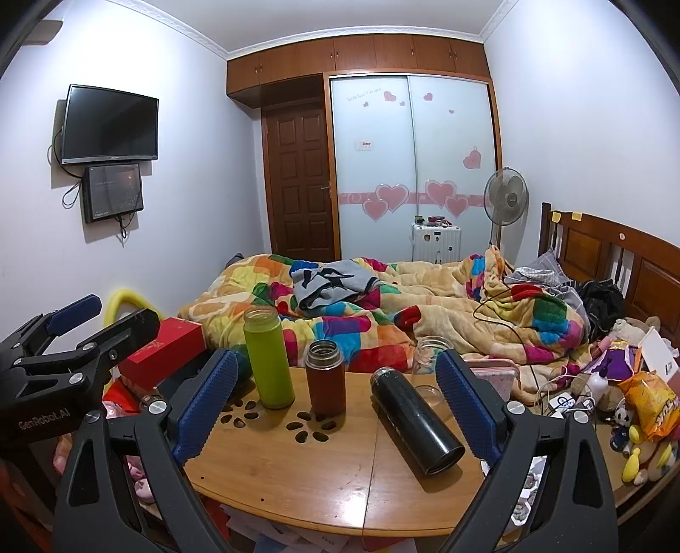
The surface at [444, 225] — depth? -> Roughly 185.0 cm from the viewpoint.
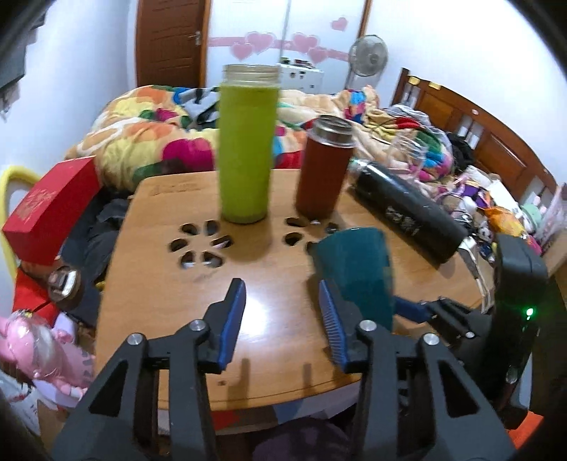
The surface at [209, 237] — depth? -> Roughly 25.0 cm from the viewpoint.
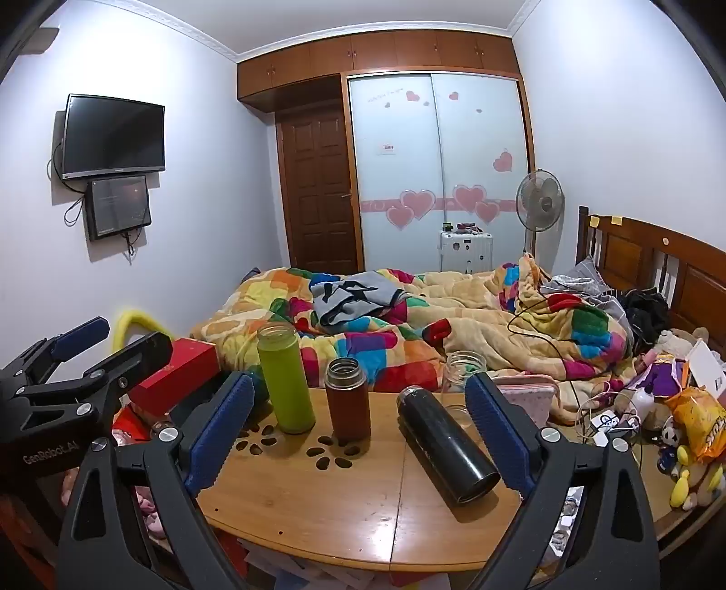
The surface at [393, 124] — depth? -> Roughly 199.3 cm from the viewpoint.
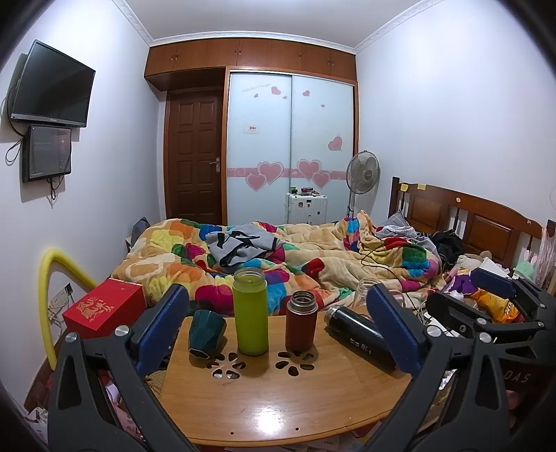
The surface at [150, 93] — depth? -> Roughly 198.3 cm from the viewpoint.
